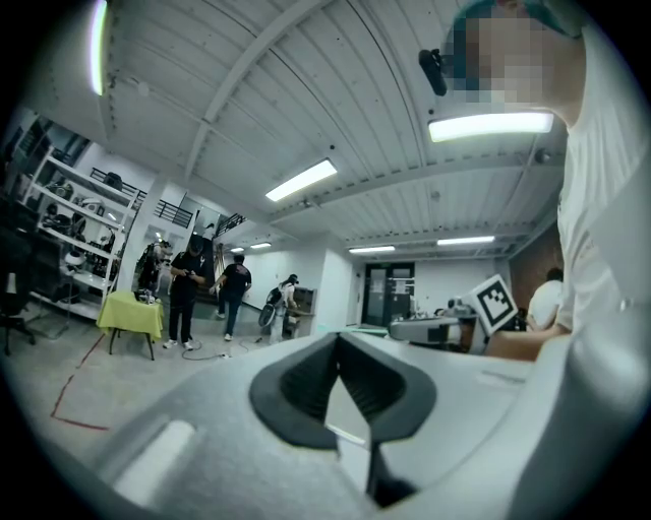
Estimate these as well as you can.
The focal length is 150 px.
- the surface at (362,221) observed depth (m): 3.50
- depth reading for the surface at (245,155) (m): 1.91
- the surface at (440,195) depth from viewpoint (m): 2.15
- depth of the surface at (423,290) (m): 4.62
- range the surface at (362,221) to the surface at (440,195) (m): 1.76
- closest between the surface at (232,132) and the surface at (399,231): surface at (232,132)
